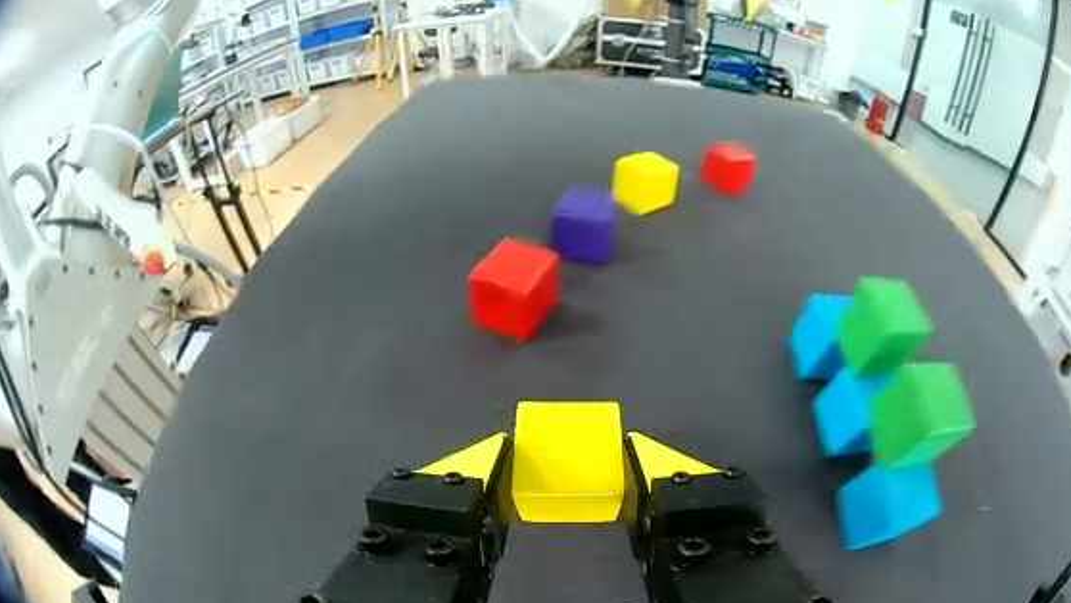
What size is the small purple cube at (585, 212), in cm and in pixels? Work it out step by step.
Actual size ≈ 4.2 cm
Edges: (580, 259), (589, 187)
Size in pixels = √((589 - 580)² + (259 - 187)²) = 73 px
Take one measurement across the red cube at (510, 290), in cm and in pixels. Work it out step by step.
Actual size ≈ 4.2 cm
Edges: (497, 330), (527, 245)
Size in pixels = √((527 - 497)² + (330 - 245)²) = 90 px
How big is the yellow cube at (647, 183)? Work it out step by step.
Actual size ≈ 4.3 cm
Edges: (613, 183), (676, 183)
Size in pixels = 676 - 613 = 63 px
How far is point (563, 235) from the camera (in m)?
0.220
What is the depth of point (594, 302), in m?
0.206
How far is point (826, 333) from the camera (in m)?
0.161
